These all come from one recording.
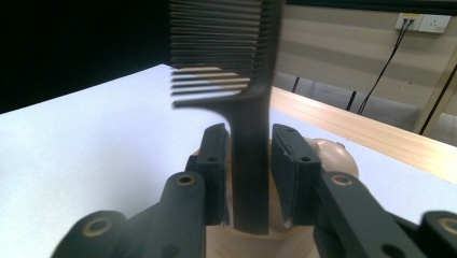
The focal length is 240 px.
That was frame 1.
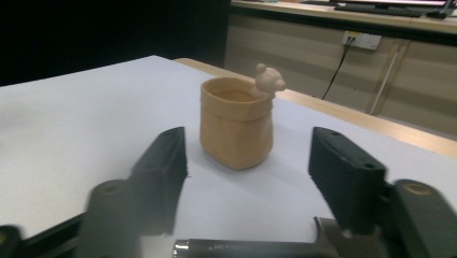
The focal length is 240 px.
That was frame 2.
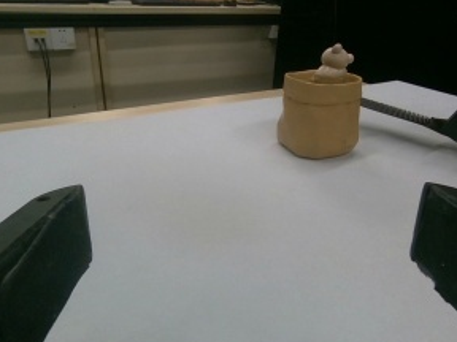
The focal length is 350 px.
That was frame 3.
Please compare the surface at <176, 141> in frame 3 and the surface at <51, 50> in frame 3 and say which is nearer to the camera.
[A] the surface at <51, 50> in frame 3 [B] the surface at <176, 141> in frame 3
[B]
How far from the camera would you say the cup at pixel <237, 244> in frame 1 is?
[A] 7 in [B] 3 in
[B]
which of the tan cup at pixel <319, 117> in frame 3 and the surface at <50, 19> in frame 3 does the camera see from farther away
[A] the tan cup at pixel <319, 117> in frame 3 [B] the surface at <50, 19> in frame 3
[B]
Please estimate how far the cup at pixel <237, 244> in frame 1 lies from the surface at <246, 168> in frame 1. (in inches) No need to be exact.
1 in.
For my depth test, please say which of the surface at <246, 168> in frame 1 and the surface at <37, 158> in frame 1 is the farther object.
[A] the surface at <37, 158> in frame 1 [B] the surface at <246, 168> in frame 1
[A]
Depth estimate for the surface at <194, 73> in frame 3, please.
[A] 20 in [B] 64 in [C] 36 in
[B]
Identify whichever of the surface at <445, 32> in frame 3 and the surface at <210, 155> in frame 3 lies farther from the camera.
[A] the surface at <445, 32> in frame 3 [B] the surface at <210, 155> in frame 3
[A]
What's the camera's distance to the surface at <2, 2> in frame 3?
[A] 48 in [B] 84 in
[A]
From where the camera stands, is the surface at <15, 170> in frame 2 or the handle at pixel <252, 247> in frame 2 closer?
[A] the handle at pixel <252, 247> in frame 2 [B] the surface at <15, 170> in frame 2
[A]
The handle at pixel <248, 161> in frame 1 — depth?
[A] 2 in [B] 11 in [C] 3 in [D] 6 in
[C]
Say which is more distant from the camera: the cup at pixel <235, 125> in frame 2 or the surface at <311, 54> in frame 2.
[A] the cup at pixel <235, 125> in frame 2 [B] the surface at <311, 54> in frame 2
[B]
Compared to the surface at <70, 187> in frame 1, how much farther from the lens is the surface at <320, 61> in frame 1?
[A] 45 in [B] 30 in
[A]
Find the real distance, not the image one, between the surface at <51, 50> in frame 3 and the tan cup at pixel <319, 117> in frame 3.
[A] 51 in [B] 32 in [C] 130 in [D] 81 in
[A]
